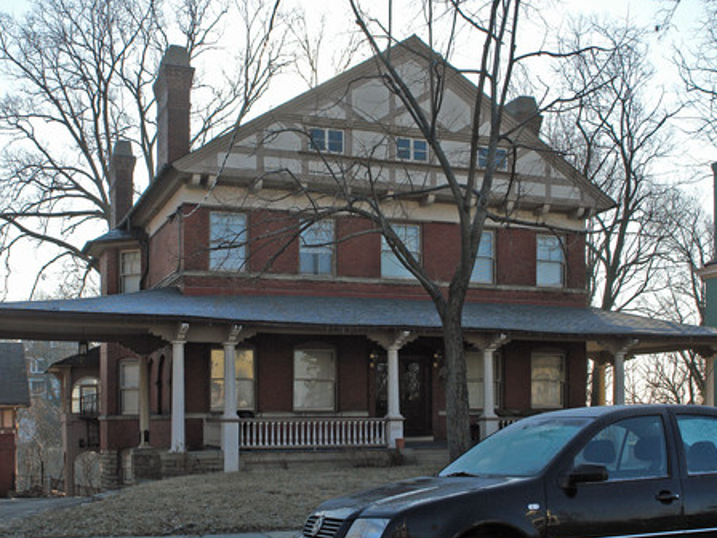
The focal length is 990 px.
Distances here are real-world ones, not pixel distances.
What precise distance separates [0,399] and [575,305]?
23.1 m

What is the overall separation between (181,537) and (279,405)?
12.6 metres

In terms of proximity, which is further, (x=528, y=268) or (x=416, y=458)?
(x=528, y=268)

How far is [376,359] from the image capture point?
24557mm

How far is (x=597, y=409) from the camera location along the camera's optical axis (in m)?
8.03

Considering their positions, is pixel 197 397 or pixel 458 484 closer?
pixel 458 484

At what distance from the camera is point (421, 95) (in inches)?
966

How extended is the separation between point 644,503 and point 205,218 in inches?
662

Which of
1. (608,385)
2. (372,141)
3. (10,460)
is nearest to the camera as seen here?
(372,141)

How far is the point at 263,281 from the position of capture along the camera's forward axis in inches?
920

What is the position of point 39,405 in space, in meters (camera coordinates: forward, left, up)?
(74.51, 24.35, -10.44)

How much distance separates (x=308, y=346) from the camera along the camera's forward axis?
23.8 meters

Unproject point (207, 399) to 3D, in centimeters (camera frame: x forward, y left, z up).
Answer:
(2299, 354, -305)

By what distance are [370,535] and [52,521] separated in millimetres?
6261

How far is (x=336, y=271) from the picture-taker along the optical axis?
24215mm

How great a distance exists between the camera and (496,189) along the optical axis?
25989 mm

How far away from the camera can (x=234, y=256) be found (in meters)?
22.7

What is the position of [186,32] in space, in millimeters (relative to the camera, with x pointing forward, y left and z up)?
(41073, 7211, 9896)

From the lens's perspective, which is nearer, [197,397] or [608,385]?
[197,397]

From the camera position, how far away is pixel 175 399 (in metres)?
20.7

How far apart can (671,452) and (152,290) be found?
1711cm

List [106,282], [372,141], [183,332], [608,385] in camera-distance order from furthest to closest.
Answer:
1. [608,385]
2. [106,282]
3. [372,141]
4. [183,332]

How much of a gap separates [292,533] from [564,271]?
17262 mm
